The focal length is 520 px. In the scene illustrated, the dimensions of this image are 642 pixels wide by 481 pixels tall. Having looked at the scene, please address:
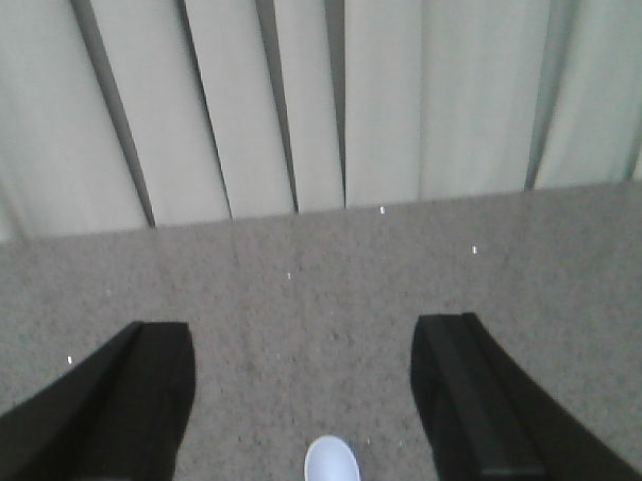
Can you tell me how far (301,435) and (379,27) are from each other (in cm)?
39.4

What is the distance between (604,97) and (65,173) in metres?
0.630

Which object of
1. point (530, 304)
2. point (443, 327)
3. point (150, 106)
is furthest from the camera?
point (150, 106)

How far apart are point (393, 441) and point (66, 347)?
31.3 cm

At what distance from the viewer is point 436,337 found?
10.3 centimetres

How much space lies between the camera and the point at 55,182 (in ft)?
2.035

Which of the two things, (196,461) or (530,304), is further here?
(530,304)

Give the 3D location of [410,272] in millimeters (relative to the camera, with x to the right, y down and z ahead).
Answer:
(94, 33, 554)

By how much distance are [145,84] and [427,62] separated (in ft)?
1.022

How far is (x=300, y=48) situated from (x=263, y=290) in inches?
9.99

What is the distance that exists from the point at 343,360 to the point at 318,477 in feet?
0.380

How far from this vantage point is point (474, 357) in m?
0.097

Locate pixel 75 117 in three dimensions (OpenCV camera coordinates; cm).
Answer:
(-27.0, -13.6, 56.9)

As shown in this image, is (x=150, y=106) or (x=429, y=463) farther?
(x=150, y=106)

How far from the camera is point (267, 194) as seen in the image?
2.112 feet

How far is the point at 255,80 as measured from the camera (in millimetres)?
553

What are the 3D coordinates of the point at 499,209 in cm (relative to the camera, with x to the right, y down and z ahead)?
(21.3, -3.7, 64.0)

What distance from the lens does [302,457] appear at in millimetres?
399

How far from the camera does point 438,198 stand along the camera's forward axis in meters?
0.670

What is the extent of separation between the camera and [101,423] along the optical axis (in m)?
0.082

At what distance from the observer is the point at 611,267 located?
21.38 inches

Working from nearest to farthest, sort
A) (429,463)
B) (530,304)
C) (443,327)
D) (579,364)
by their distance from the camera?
(443,327) → (429,463) → (579,364) → (530,304)

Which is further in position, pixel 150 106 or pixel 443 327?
pixel 150 106
